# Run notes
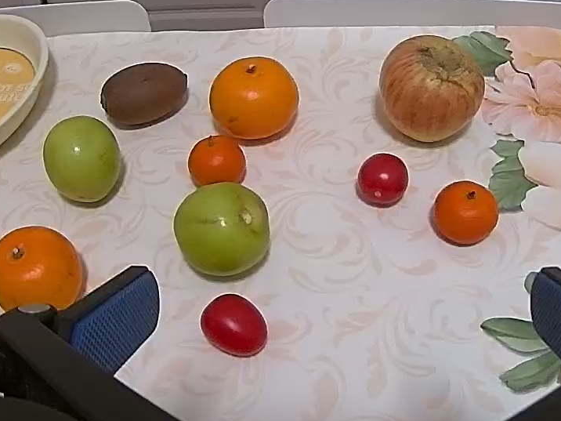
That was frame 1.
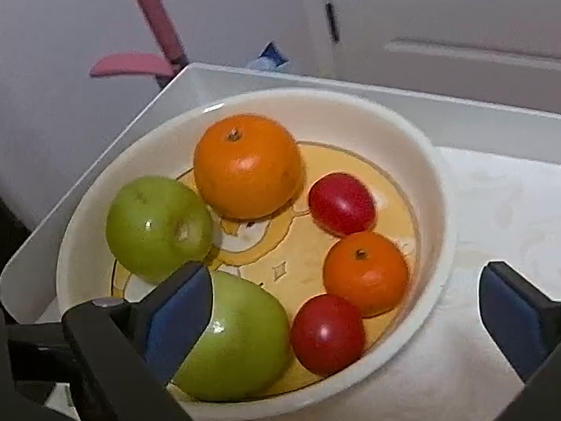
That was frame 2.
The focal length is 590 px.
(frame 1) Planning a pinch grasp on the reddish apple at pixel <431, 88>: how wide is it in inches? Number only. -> 2.8
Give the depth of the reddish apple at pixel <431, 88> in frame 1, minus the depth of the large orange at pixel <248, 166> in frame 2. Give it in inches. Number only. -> 3.0
